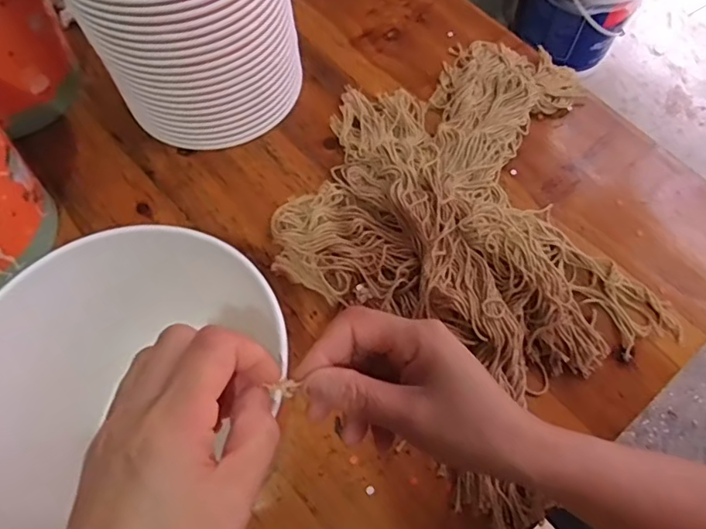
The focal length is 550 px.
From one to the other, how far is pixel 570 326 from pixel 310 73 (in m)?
0.346

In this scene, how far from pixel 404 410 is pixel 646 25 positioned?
5.338 ft

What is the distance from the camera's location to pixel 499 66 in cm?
52.1

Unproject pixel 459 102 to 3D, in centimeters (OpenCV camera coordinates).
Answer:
(9.9, -14.9, 49.4)

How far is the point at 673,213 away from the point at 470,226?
19.5 centimetres

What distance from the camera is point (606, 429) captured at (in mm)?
391

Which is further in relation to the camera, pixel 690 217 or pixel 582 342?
pixel 690 217

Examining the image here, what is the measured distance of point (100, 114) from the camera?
544mm

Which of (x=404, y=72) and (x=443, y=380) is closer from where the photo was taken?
(x=443, y=380)

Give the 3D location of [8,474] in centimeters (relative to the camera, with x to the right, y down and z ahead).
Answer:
(-16.7, 10.2, 29.6)

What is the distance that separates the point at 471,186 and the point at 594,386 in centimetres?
18.5

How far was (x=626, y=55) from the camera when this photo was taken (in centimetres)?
143.9

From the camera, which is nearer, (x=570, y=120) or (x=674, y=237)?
(x=674, y=237)

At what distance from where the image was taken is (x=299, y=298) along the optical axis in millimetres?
448

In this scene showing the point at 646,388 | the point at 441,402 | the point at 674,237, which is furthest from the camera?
the point at 674,237

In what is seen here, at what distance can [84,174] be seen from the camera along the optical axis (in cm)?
51.4

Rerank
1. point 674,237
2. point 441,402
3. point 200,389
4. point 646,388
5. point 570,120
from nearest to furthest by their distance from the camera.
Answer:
1. point 200,389
2. point 441,402
3. point 646,388
4. point 674,237
5. point 570,120

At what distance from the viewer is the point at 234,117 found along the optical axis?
1.610 feet

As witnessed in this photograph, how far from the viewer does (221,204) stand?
49.3 cm

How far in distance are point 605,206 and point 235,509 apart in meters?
0.386

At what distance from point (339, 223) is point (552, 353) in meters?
0.194

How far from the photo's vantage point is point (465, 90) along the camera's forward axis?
0.496 meters

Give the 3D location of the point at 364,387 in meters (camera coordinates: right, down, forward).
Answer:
(0.007, 0.060, 0.276)
